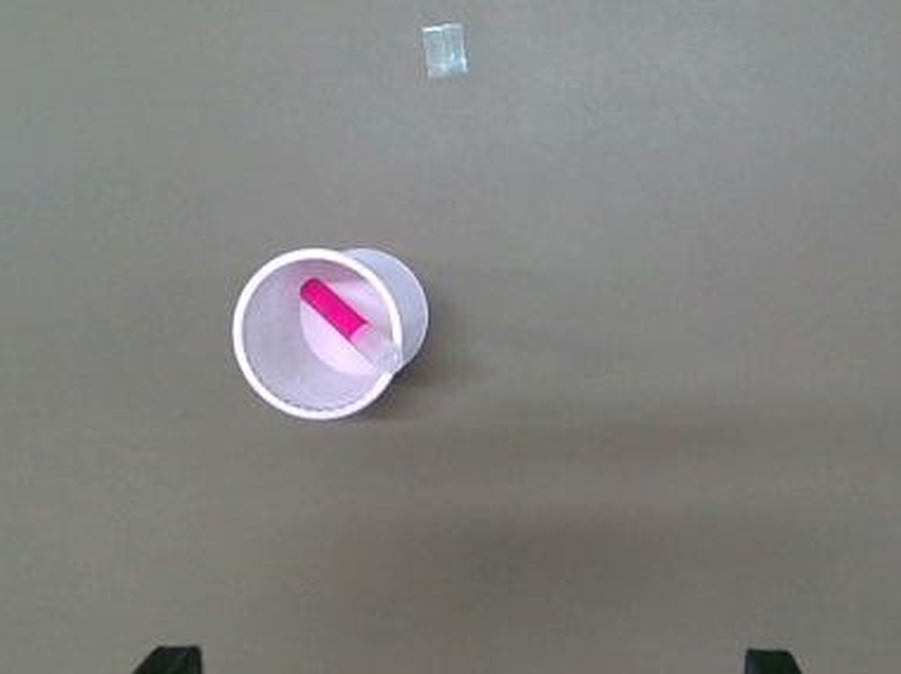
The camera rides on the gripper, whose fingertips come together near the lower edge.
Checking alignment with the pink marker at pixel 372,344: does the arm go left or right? left
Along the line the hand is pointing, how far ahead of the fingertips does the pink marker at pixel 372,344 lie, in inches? 12 inches
